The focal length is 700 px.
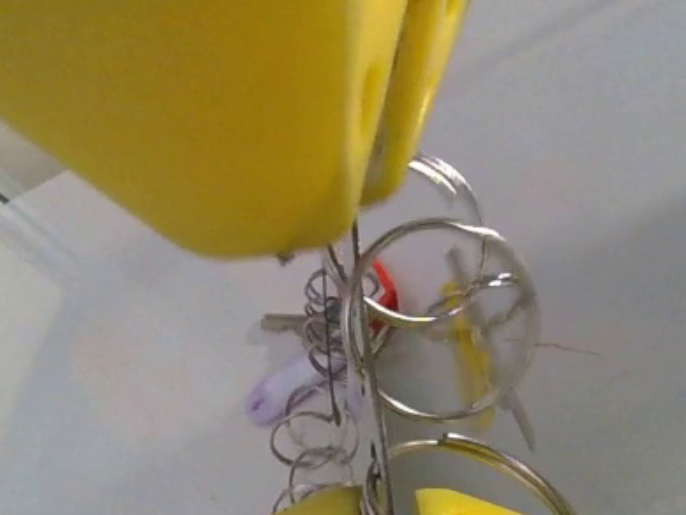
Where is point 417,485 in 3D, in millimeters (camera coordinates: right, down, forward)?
(22, 66, 199)

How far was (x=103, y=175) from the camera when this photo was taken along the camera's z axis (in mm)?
47

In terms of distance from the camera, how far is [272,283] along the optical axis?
1.012ft

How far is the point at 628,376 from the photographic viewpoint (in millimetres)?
185

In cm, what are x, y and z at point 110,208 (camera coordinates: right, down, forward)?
(-15.4, -3.2, 46.8)

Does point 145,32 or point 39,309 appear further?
point 39,309

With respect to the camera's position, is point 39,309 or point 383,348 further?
point 39,309

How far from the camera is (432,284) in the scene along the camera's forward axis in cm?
25.1

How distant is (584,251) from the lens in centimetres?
22.1

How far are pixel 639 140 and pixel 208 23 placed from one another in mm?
236

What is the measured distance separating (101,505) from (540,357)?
18.0 centimetres

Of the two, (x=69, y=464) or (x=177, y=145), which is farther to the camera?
(x=69, y=464)

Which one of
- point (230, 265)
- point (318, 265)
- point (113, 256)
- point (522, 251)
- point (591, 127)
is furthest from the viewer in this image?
point (113, 256)

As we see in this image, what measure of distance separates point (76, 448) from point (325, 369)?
13.1cm

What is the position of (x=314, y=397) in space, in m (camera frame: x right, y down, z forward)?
(-0.010, 0.050, 0.247)

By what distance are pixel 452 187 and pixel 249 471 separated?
13.1 centimetres

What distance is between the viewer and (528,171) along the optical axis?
0.262m

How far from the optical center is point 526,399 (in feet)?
0.650

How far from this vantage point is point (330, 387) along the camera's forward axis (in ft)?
0.790

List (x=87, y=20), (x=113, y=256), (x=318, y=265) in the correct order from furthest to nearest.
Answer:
(x=113, y=256)
(x=318, y=265)
(x=87, y=20)

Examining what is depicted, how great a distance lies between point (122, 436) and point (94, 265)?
157mm

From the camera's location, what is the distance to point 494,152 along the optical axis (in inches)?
11.06

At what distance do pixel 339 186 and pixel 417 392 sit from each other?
18.4 cm
